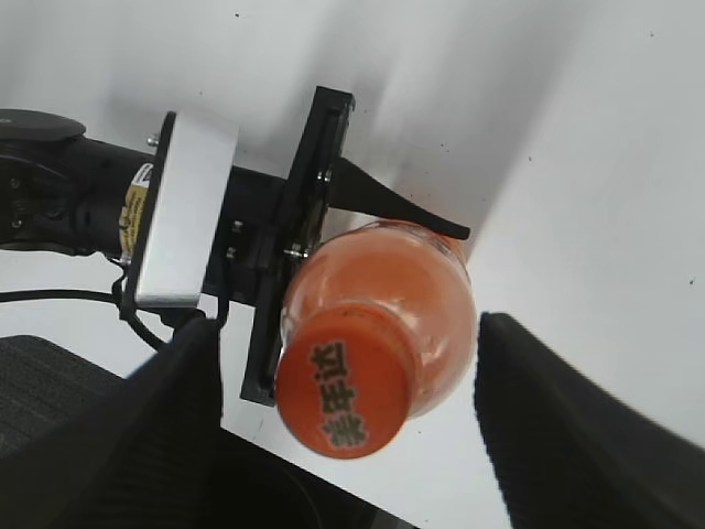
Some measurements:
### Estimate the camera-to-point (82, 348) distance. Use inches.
15.5

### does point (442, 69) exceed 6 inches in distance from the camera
yep

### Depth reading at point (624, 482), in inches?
2.5

